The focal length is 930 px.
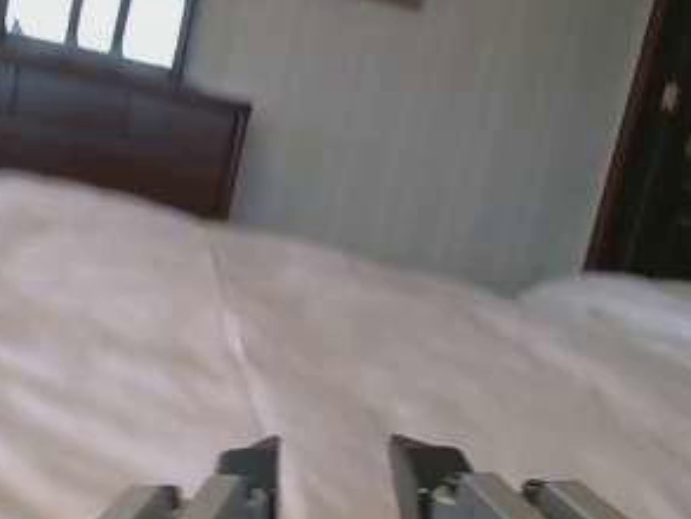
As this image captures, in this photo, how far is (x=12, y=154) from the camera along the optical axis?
2905mm

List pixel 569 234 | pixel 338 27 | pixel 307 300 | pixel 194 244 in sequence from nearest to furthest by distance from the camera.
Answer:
pixel 307 300 → pixel 194 244 → pixel 338 27 → pixel 569 234

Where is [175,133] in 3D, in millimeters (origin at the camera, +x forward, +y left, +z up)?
(3017, 555, 411)

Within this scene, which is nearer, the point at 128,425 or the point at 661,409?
the point at 128,425

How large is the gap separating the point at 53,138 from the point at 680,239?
244.1cm

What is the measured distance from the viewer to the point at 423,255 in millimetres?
3802

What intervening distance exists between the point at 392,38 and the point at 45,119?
139.9cm

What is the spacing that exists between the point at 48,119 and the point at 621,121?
2.297 m

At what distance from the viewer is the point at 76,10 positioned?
331.3 centimetres

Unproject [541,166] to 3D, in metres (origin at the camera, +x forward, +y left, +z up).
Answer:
(3.856, -0.796, 0.380)

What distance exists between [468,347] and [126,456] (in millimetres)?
570

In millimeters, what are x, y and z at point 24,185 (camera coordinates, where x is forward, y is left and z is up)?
(1469, 516, 119)

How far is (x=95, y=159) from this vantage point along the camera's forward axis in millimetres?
2968

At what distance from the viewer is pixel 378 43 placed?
361.4cm

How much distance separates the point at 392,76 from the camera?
364.8 centimetres

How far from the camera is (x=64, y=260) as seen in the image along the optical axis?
954 millimetres

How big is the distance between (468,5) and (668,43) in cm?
81.4

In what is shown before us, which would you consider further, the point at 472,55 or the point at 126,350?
the point at 472,55

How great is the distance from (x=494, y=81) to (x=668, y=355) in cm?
258.1

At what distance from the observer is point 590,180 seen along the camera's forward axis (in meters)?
3.918

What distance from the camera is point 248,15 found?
3.480 metres

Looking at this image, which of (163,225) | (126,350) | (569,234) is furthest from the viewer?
(569,234)

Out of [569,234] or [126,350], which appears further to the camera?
[569,234]
